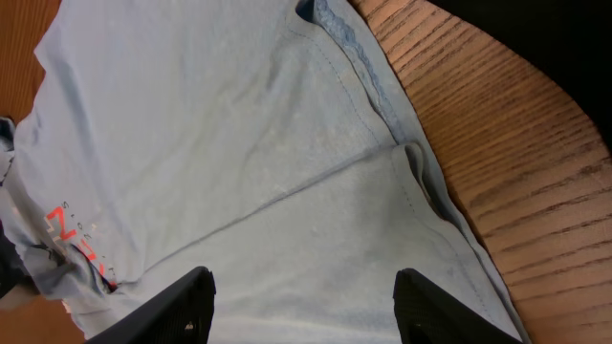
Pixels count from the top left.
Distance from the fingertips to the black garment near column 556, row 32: five inches.
